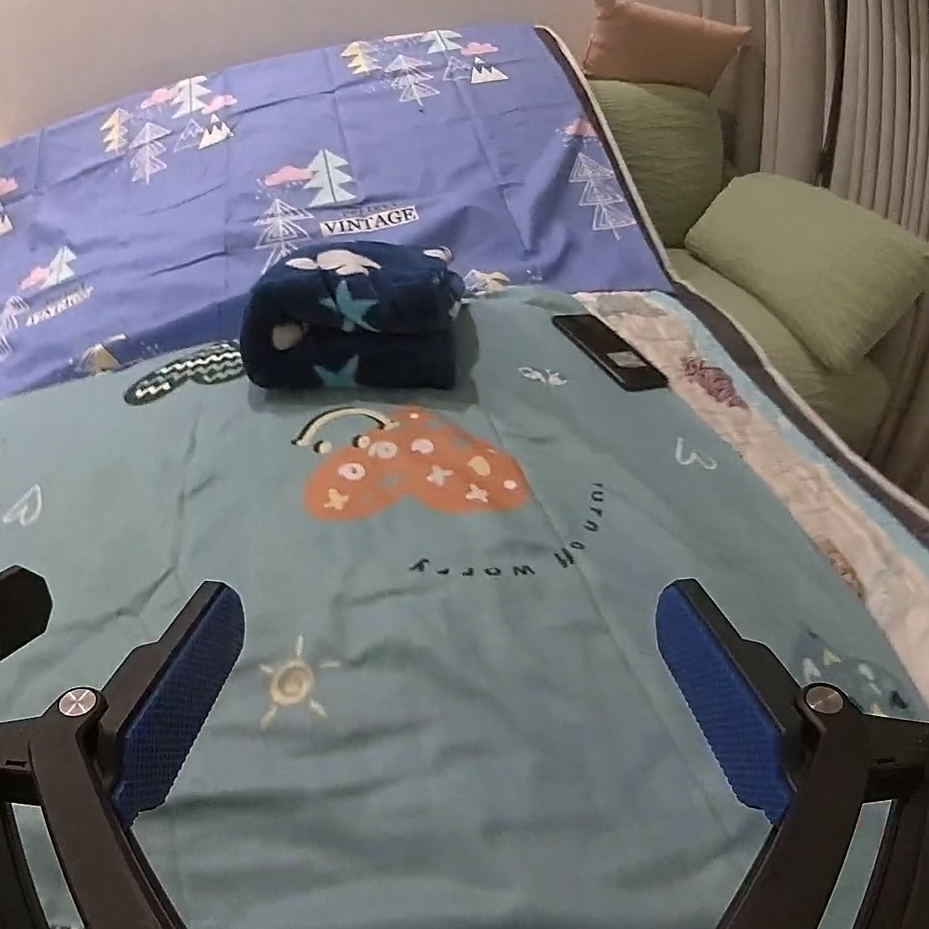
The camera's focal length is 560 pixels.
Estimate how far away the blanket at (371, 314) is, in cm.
49.2
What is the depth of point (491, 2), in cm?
105.0
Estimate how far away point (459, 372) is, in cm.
51.9
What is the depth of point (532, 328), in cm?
63.8
